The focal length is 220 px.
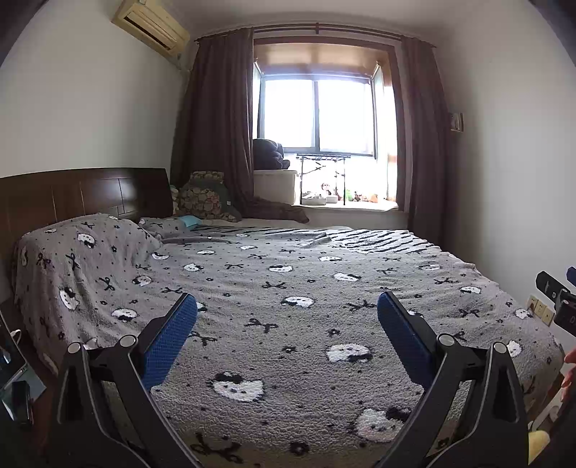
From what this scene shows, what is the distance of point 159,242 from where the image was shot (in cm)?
105.3

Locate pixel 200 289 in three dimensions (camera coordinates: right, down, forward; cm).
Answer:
(-29.4, 19.0, 67.6)

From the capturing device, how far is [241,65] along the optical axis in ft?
5.082

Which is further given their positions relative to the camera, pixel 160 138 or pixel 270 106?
pixel 270 106

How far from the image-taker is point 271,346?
429 mm

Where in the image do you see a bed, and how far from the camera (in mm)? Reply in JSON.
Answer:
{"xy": [288, 274], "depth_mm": 801}

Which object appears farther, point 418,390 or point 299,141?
point 299,141

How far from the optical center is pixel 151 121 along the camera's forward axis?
4.533ft

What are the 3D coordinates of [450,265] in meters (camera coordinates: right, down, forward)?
(0.707, 0.147, 0.775)

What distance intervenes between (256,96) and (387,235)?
2.149m

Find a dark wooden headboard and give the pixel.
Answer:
(83, 191)

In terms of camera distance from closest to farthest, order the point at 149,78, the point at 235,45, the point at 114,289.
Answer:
the point at 114,289 → the point at 149,78 → the point at 235,45

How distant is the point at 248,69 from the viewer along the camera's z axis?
1570 mm

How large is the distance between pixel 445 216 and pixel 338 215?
1016mm

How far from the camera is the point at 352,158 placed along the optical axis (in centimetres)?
243.9

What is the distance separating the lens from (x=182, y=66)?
60.04 inches

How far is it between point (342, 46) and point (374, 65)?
0.523m

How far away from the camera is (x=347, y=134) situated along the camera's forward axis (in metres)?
2.406

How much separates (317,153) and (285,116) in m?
0.603
